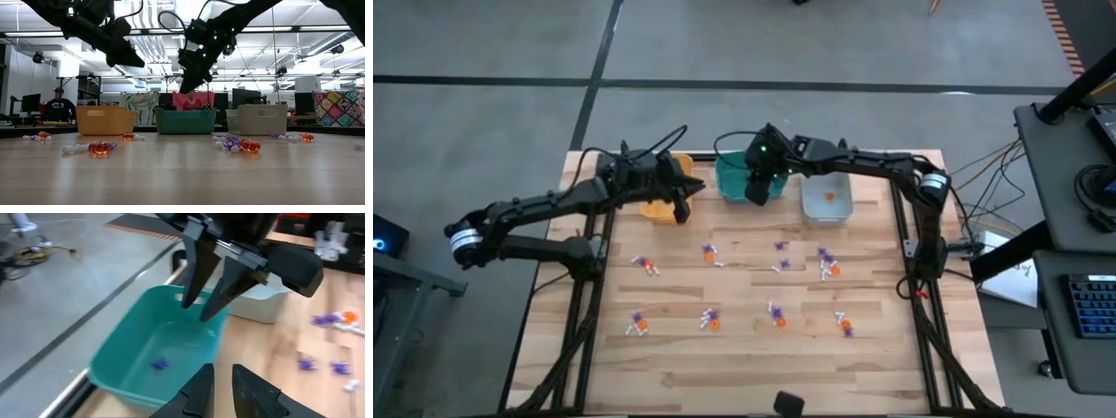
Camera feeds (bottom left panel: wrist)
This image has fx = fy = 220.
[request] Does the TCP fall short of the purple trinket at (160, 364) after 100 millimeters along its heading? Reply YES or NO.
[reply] YES
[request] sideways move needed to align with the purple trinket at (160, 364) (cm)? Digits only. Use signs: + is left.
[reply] 8.2
